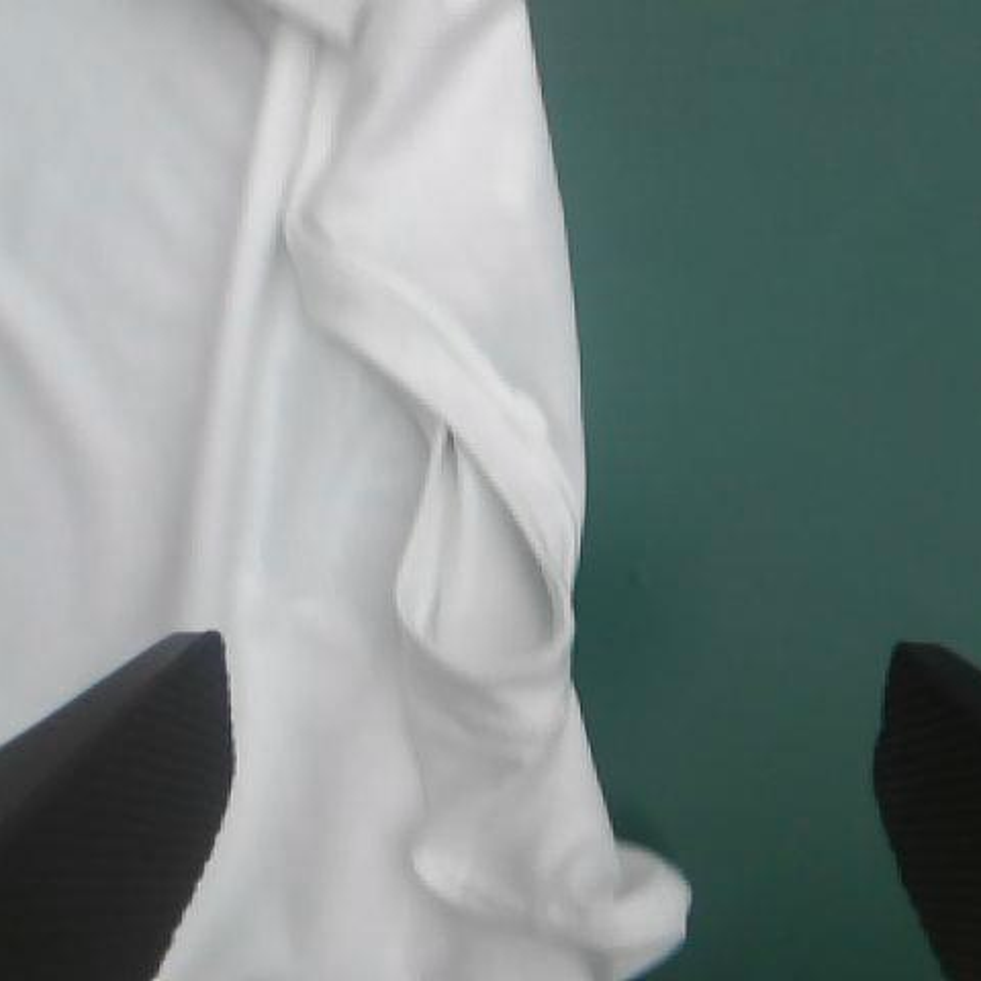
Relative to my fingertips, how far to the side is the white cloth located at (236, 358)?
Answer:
Left: 99 mm
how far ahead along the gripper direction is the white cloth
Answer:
202 mm
